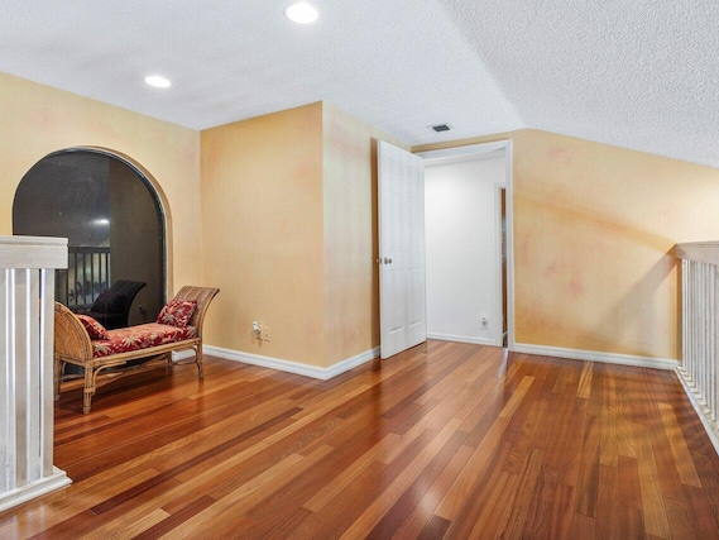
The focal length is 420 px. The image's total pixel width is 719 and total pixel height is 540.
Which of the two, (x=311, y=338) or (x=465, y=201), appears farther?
(x=465, y=201)

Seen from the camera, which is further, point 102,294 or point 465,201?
point 465,201

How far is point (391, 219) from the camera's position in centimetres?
420

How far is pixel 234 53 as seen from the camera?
2.65m

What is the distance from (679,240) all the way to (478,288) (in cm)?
198

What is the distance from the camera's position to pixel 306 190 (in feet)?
11.8

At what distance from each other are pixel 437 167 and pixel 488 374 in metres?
2.75

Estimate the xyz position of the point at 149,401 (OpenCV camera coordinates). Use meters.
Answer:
(-1.52, 0.95, 2.98)

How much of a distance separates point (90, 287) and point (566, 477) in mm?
3881

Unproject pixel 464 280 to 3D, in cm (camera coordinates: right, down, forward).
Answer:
(129, 12, 514)

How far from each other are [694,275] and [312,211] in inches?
118

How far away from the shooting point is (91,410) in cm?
281

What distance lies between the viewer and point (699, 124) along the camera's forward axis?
105 inches

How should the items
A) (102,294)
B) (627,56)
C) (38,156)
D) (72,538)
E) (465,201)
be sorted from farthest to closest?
1. (465,201)
2. (102,294)
3. (38,156)
4. (627,56)
5. (72,538)

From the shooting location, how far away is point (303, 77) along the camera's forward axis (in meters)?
3.02

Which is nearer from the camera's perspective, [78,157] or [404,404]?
[404,404]

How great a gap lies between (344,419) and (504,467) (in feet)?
3.29

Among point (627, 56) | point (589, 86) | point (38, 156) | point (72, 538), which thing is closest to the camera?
point (72, 538)

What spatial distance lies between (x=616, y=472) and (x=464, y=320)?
3.14 metres

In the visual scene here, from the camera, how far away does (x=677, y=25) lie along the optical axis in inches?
67.4

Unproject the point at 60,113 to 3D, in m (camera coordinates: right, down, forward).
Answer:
(-2.38, -1.25, 3.28)

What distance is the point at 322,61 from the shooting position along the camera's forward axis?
2.76 meters

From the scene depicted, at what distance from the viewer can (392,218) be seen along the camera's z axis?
422 cm
